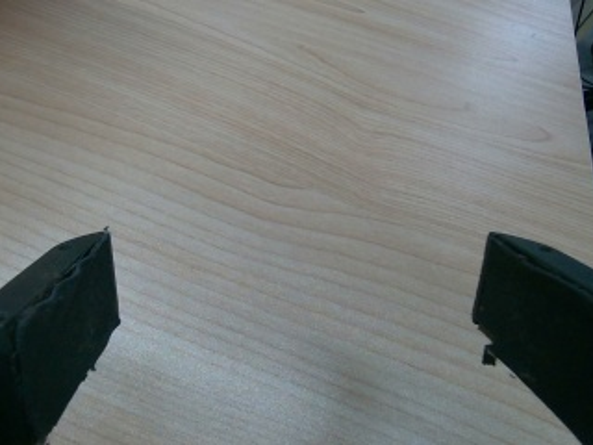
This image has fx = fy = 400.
what depth is pixel column 460, row 136 at
Answer in inches. No need to be exact. Reply in plain English. -> I'd say 8 in.
Pixel column 136, row 310 and pixel column 362, row 169: which of them is farther from the lens? Reply in plain English. -> Probably pixel column 362, row 169.
Is pixel column 416, row 88 more than 20 in from where the picture was taken? (Y/N) -> N
Along the viewing direction, how far away is pixel column 458, row 110 (inches)? No need to be exact. Reply in plain English. -> That's 9 in.
Find the real distance, not the image one, between pixel column 362, row 169 and pixel column 136, row 310. Answer in inches. No need to be exact. Reply in plain English. -> They're about 4 in apart.
Pixel column 243, row 41 — depth (inches)? No need to be exact. Reply in plain English. -> Maybe 9 in.
What's the distance from my viewpoint to pixel column 553, row 108 (inches)? No need to be exact. Reply in plain English. -> It's 9 in away.
